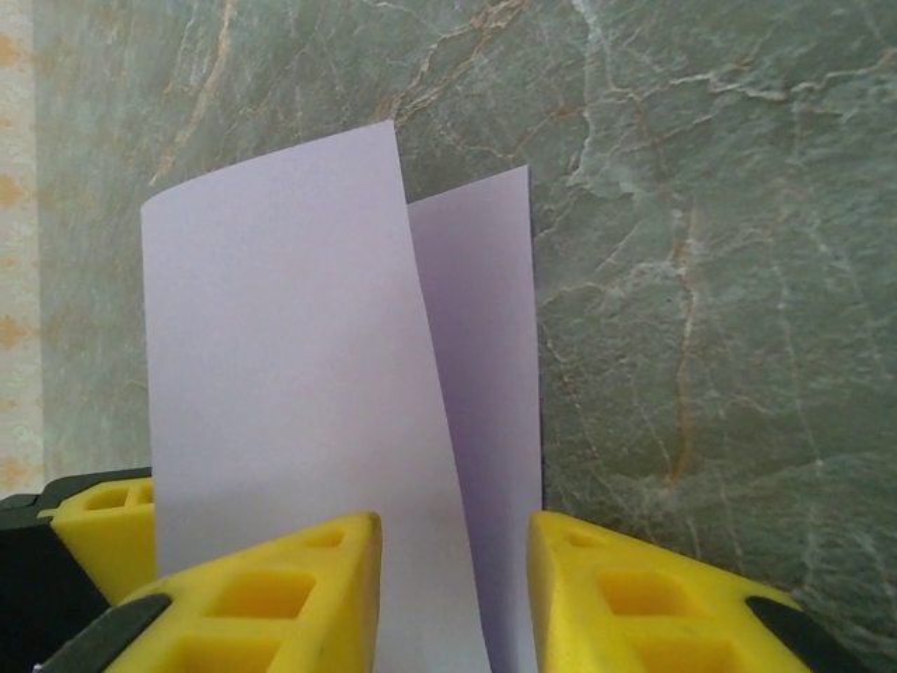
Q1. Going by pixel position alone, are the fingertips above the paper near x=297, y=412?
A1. no

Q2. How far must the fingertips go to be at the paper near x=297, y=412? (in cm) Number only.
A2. 4.2

